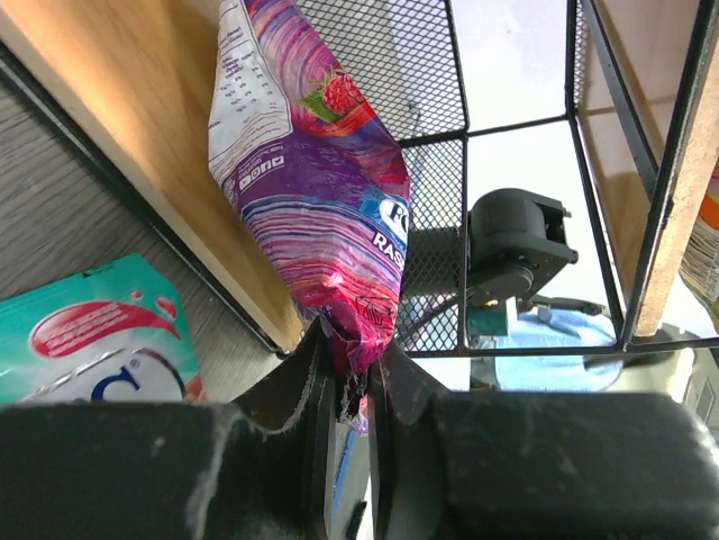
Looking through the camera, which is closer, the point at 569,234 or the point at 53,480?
the point at 53,480

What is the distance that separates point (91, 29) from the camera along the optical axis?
126 millimetres

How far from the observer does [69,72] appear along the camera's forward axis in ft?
0.395

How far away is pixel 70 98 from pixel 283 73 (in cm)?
6.2

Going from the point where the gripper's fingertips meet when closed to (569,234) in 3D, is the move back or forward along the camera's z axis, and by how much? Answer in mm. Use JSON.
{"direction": "forward", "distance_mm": 225}

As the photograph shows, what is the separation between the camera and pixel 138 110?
142 mm

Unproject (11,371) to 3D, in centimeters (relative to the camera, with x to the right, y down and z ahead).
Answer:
(-8.2, 2.3, 10.3)

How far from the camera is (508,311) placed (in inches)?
15.11

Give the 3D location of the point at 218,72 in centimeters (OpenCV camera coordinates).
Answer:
(-4.9, -6.9, 15.1)

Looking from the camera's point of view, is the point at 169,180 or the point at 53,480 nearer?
the point at 53,480

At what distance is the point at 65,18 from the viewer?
118 millimetres

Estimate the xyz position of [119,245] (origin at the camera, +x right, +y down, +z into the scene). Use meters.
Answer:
(-0.080, -0.009, 0.145)

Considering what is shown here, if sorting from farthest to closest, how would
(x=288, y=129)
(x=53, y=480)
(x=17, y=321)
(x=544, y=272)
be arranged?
(x=544, y=272)
(x=288, y=129)
(x=17, y=321)
(x=53, y=480)

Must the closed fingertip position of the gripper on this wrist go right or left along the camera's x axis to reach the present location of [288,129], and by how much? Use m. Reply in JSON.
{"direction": "left", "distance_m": 0.019}

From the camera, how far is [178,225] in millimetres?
167

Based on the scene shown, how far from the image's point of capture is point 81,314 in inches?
4.79

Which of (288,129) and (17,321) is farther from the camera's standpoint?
(288,129)

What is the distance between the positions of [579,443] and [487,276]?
33.1 cm

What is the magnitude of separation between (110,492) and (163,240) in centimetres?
14.9

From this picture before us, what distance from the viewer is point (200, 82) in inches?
6.67

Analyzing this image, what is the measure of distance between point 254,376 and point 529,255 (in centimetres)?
23.5

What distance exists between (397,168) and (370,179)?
0.010 metres

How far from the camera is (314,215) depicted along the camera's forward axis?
120 millimetres

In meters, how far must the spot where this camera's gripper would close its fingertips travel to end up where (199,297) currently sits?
0.071

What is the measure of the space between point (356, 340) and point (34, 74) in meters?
0.113

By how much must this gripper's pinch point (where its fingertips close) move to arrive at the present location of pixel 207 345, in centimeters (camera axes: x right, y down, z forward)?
(-6.0, 1.2, 3.2)

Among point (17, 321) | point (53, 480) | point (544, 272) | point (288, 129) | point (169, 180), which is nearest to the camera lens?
point (53, 480)
